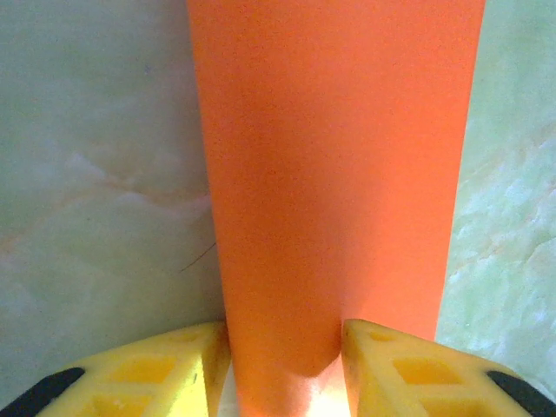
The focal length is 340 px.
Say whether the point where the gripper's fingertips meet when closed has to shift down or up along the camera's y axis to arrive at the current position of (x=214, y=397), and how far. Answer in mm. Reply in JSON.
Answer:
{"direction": "down", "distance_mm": 17}

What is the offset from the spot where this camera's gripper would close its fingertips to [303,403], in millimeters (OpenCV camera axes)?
(6, 28, 5)

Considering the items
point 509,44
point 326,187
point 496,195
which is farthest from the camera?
point 496,195

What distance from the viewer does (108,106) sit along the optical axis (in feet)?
0.211

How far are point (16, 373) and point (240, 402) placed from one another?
0.057 meters

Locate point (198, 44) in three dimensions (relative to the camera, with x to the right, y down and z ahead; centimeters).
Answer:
(-1.5, -3.1, 6.5)

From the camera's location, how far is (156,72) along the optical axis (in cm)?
6.6

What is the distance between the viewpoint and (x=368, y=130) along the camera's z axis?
0.088m

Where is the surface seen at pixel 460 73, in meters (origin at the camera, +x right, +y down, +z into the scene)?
(0.056, -0.041, 0.103)

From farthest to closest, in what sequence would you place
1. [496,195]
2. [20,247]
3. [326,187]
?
[496,195]
[326,187]
[20,247]

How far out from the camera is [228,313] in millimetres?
87

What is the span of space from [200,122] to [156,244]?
2.9 centimetres

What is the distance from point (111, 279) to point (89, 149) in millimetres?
28

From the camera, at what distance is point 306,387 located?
9.9 centimetres

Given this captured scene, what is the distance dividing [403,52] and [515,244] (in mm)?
115

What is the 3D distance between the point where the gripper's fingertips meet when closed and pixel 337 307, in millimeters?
16

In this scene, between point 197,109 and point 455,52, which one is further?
point 455,52

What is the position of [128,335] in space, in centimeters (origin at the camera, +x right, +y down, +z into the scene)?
(-3.6, 3.0, 8.0)

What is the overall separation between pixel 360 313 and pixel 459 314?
72 mm

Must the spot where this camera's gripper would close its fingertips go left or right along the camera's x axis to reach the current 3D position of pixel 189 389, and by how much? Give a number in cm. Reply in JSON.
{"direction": "left", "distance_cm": 1.8}

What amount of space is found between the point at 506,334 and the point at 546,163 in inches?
3.65

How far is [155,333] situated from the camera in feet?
0.274

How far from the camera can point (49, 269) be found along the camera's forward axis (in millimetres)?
68

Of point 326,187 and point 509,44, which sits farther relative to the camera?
point 509,44

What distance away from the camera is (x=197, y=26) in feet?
0.212

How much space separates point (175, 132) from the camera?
7.1 centimetres

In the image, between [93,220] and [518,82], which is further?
[518,82]
